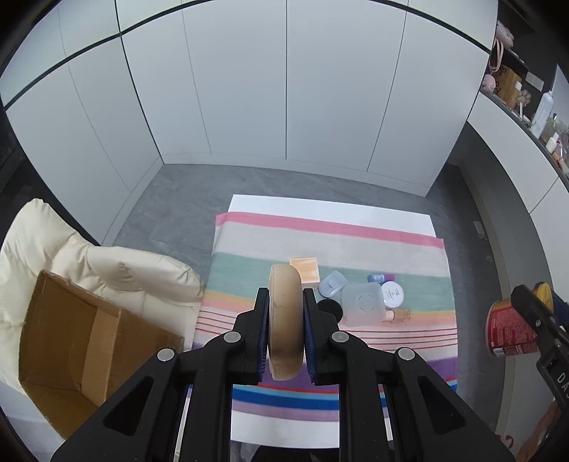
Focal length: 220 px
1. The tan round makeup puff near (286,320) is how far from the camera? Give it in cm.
9.3 cm, roughly.
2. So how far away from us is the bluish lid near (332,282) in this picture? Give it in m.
0.407 m from the camera.
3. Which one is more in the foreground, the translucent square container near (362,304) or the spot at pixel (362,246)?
The translucent square container near (362,304) is nearer the lens.
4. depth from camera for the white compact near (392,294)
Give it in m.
Close to 0.387 m.
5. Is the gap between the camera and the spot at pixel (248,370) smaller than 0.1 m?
yes
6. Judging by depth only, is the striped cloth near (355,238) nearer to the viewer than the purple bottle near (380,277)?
no
